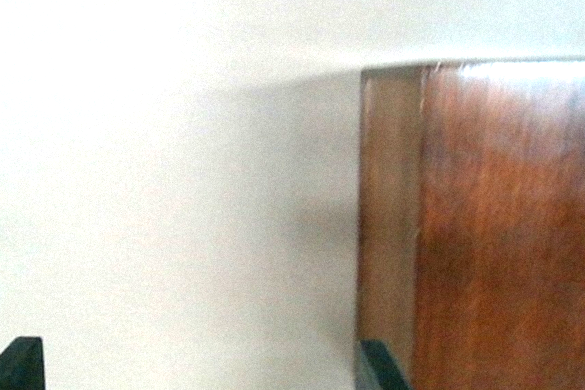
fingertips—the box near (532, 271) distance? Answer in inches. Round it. approximately 11 inches
